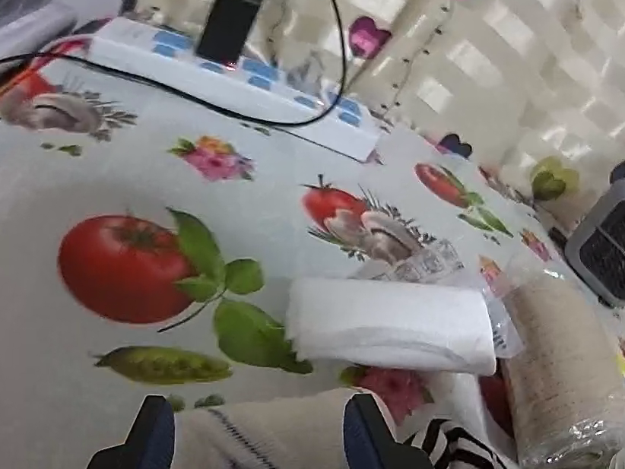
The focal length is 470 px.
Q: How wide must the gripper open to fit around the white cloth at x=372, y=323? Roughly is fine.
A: 4cm
